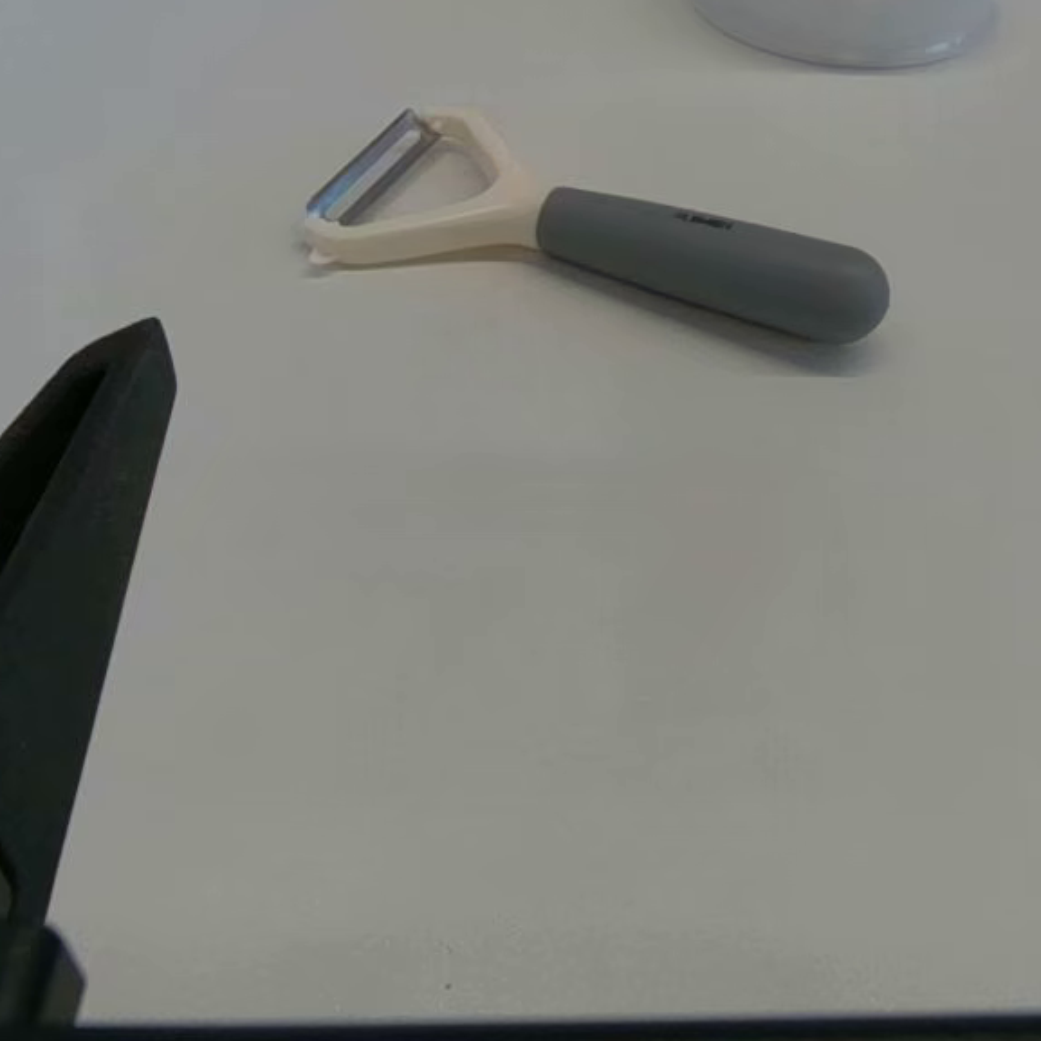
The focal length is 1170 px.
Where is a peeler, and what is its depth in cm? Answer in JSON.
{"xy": [798, 285], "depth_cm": 26.4}
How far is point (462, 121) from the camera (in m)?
0.327
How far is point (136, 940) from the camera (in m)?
0.173
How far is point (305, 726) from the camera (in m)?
0.200
